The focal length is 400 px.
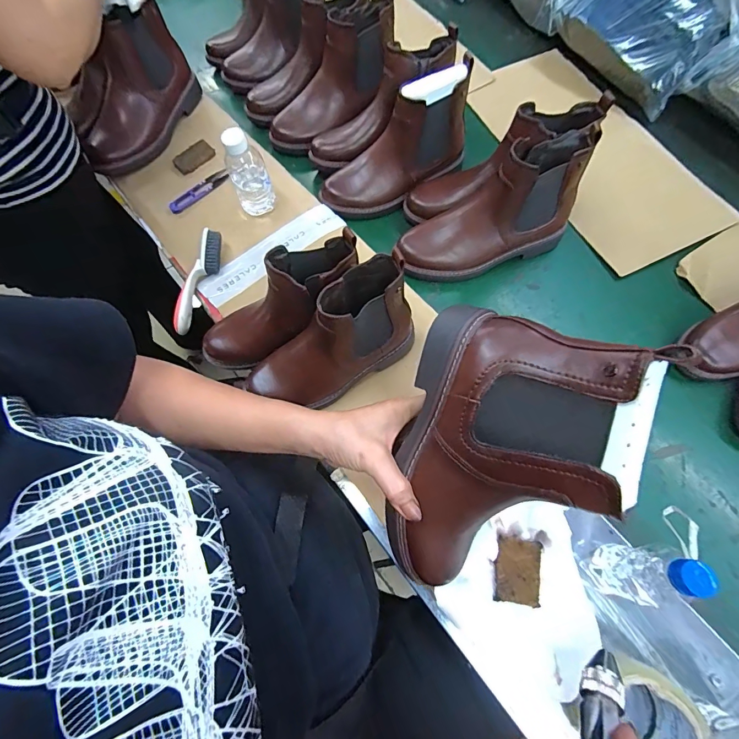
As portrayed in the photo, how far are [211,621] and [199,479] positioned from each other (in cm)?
8.0

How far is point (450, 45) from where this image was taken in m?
0.62

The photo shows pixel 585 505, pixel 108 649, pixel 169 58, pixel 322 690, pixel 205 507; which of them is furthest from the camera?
pixel 169 58

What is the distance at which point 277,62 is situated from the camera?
0.78 m

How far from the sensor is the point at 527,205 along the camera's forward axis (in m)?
0.56

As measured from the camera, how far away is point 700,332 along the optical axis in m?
0.57

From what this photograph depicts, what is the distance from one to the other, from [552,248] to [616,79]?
1.295 ft

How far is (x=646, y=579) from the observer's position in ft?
1.46

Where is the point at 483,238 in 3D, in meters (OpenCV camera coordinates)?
(0.173, -0.198, 0.602)

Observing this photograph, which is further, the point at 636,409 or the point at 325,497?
the point at 325,497

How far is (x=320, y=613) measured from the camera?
0.33 metres

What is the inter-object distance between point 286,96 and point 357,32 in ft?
0.57

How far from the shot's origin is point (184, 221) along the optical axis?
0.68 meters

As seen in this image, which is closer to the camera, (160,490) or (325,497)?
(160,490)

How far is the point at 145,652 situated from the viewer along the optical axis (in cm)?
18.2

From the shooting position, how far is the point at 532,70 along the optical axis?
806mm

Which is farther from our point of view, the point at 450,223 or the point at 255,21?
the point at 255,21

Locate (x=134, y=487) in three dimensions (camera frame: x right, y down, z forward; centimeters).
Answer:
(-12.6, 6.3, 21.4)

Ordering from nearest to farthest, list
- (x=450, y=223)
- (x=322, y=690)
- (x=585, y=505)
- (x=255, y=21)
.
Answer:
(x=585, y=505), (x=322, y=690), (x=450, y=223), (x=255, y=21)

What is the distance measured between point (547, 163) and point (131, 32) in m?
0.69

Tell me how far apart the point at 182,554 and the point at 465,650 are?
0.37 meters

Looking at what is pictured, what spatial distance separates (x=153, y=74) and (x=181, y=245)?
0.30 metres

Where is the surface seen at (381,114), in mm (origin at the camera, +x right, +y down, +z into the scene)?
(20, -423, 663)
